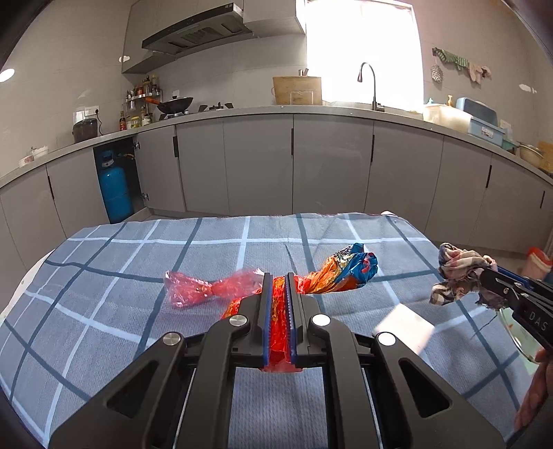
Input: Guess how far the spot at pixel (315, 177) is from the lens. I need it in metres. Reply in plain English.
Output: From the viewpoint of this photo, the spot at pixel (315, 177) is 1.145 metres away.
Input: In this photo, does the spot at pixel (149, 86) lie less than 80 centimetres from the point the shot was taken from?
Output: Nope
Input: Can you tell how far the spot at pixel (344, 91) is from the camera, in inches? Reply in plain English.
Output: The spot at pixel (344, 91) has a depth from the camera of 51.5 inches.
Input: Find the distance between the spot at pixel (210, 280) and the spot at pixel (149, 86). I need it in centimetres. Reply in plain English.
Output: The straight-line distance between the spot at pixel (210, 280) and the spot at pixel (149, 86) is 226.8 centimetres.
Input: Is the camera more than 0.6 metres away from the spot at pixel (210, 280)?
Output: Nope
